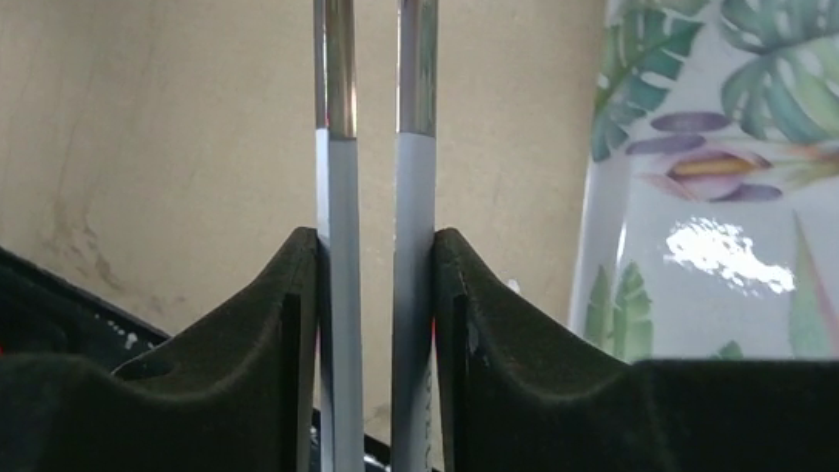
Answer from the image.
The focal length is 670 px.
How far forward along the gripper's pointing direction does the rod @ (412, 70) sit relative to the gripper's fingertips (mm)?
21 mm

